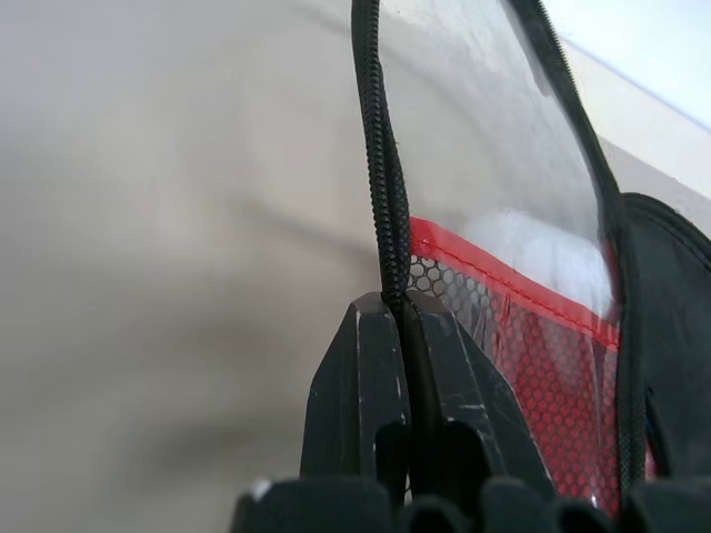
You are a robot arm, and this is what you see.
farther of the surface at (482, 375) and the surface at (594, 308)	the surface at (594, 308)
farther of the surface at (562, 332) and the surface at (391, 297)	the surface at (562, 332)
distance from camera to the surface at (412, 392)	0.07 metres
